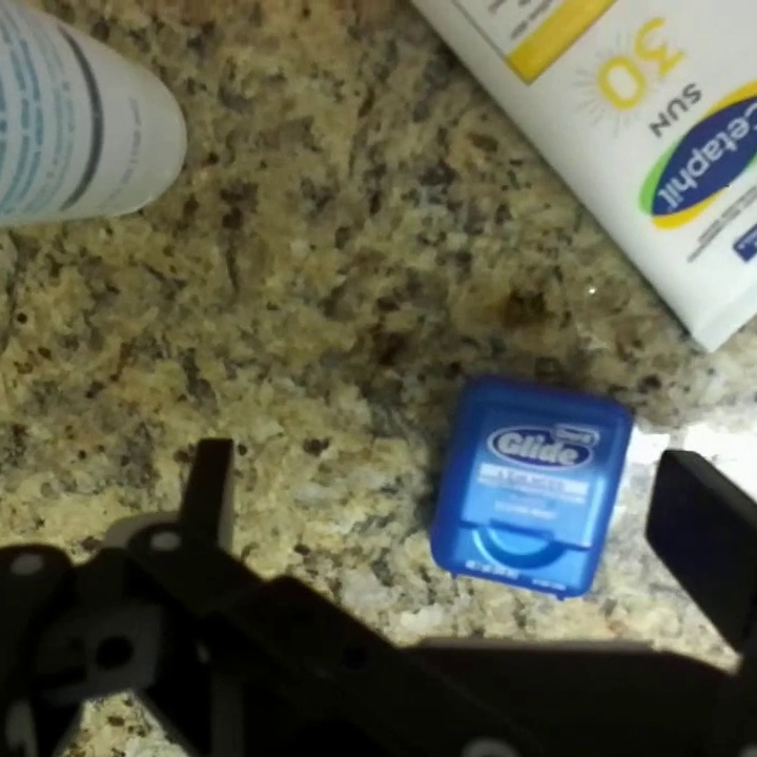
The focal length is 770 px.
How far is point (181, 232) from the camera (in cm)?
20.5
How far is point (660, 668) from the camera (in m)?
0.09
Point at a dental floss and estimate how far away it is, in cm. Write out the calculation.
Pixel: (534, 490)
Edge pixels: (507, 584), (550, 388)
Span in the image = √((550 − 507)² + (584 − 388)²) = 201 px
Actual span ≈ 4.9 cm
Distance from the camera = focal length × actual span ÷ span in the image = 770 × 4.9 ÷ 201 = 18.8 cm
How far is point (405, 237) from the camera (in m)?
0.20
